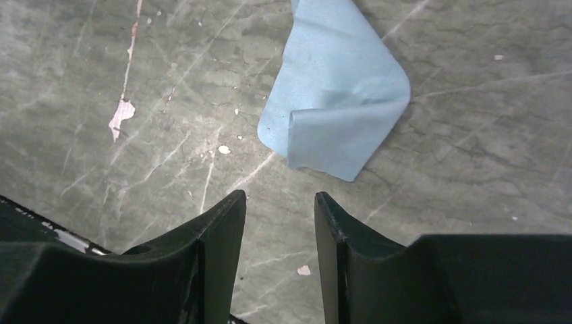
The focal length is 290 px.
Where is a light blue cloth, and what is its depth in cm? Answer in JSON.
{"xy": [340, 94], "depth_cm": 17.1}
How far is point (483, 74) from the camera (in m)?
0.159
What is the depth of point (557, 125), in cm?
15.9
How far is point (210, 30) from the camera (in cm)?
18.3
